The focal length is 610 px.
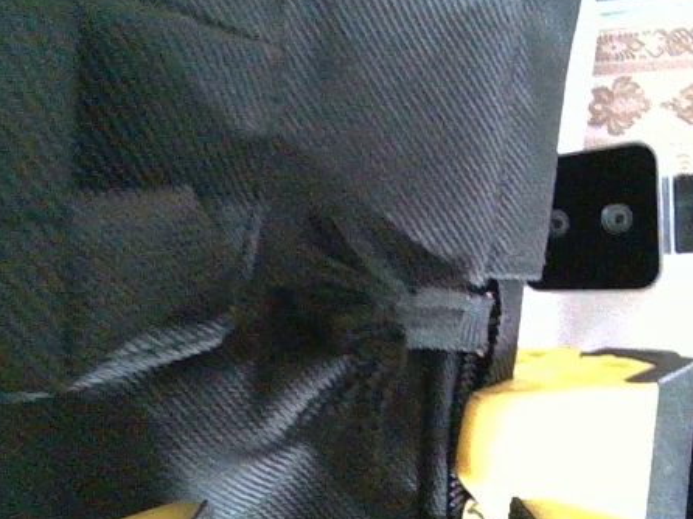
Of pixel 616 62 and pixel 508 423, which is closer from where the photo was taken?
pixel 508 423

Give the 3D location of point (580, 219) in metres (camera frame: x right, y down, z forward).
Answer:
(0.071, -0.012, 0.183)

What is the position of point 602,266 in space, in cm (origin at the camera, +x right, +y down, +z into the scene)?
(7.6, 0.2, 18.0)

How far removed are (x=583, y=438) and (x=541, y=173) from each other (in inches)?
2.01

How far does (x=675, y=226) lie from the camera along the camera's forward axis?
17.4 cm

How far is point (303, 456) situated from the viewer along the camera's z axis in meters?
0.098

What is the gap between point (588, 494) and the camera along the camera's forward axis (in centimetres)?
10.3

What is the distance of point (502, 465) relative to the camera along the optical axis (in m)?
0.102

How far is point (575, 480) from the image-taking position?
10.3 cm

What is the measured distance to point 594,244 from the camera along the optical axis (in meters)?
0.181

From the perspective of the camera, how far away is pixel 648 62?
2.273ft

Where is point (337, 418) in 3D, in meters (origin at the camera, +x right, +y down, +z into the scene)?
(-0.001, 0.027, 0.102)

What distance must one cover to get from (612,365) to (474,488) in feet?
0.161

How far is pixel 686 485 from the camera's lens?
13.2 centimetres

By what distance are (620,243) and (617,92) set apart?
0.612 metres

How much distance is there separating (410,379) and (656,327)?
652 mm

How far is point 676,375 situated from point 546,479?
4.2 centimetres

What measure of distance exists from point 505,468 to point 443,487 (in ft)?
0.039

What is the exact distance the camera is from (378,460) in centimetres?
10.5
